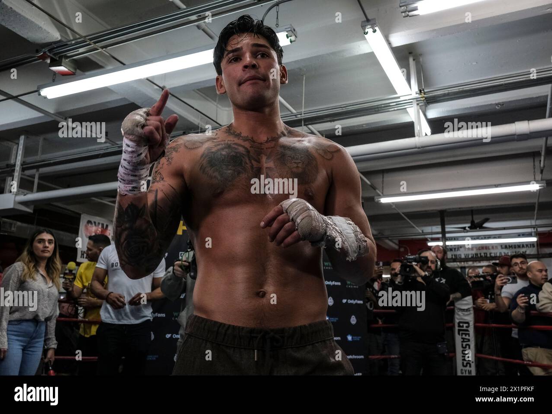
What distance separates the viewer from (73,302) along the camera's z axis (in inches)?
207

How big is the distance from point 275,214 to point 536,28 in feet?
18.8

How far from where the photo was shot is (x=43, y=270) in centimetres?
385

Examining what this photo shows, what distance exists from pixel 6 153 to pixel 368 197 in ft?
27.2

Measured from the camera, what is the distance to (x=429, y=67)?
6.28 meters

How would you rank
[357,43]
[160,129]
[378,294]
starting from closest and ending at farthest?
1. [160,129]
2. [357,43]
3. [378,294]

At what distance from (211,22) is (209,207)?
4331mm

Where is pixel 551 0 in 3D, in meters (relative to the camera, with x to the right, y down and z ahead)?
(2.62, -1.96, 4.33)

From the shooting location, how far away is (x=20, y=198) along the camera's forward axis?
7.99 meters

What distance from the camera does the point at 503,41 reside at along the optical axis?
5708 millimetres

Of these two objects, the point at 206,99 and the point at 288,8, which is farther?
the point at 206,99

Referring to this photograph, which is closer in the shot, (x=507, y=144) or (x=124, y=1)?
(x=124, y=1)

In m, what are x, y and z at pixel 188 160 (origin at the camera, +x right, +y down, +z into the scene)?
(-0.28, -0.15, 1.48)

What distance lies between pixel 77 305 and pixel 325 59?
408cm

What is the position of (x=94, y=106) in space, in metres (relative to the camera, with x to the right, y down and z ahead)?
(-2.64, -1.46, 6.59)

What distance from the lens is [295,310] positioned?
1291 millimetres

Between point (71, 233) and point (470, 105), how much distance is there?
10900mm

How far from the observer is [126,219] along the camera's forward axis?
1.23 meters

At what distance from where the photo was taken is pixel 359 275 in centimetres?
142

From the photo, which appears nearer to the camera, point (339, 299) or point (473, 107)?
point (339, 299)

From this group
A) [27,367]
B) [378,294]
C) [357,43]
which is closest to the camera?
[27,367]

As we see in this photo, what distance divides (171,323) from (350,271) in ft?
12.6

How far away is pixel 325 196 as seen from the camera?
59.8 inches
